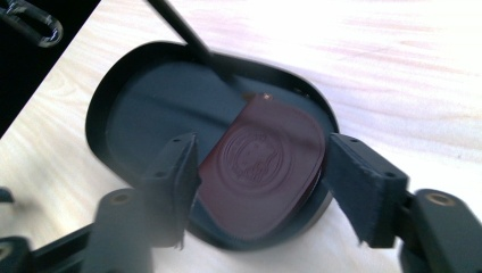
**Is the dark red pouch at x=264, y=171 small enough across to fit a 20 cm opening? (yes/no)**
yes

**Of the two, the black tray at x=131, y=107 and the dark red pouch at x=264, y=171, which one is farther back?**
That's the black tray.

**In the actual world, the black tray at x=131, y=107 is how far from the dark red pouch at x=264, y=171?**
The distance is about 21.2 cm.

